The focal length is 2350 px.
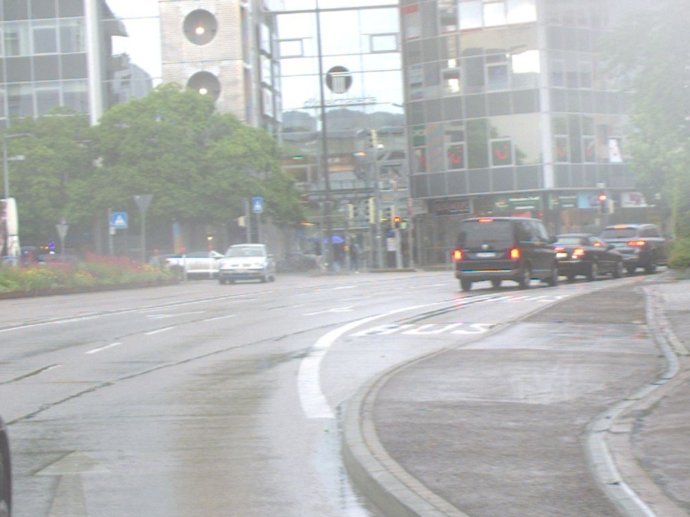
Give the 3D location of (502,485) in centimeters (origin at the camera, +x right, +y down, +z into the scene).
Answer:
(87, 124, 1286)

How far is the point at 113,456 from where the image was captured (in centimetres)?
1657

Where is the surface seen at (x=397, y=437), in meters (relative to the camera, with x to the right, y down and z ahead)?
(0.35, 1.21, 15.91)

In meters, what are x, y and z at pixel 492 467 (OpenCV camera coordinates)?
(0.88, 1.24, 14.01)

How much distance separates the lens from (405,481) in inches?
520

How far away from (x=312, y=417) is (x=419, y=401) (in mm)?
1070

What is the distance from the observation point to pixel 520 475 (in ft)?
45.0

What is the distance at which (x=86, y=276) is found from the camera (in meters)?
75.0

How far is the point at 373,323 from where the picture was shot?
39.5 metres

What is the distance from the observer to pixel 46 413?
21.3 meters

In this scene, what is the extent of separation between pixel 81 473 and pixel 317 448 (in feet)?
6.85

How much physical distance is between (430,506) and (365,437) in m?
3.74

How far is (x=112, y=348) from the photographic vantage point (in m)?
33.8

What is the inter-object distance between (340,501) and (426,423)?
11.4 feet

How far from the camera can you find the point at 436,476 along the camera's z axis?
13290 millimetres

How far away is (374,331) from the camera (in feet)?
120
